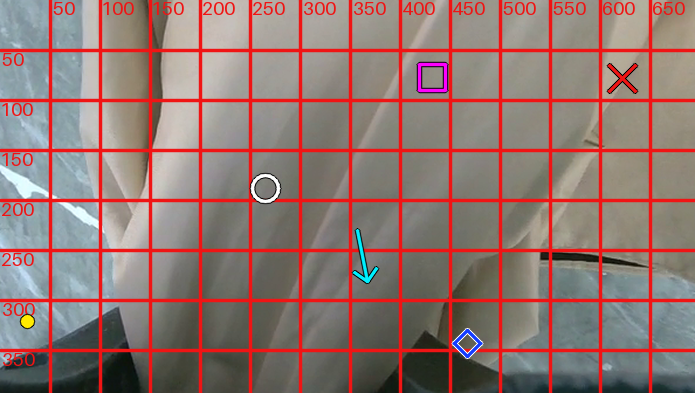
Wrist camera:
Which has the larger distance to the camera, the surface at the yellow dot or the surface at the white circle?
the surface at the yellow dot

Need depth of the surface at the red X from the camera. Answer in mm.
roughly 105 mm

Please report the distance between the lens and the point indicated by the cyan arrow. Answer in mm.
roughly 74 mm

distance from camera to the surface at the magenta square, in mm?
roughly 67 mm

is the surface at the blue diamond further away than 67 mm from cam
yes

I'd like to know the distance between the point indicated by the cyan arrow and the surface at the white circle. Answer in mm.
roughly 20 mm

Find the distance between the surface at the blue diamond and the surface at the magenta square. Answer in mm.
roughly 74 mm

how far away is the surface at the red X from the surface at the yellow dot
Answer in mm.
roughly 259 mm

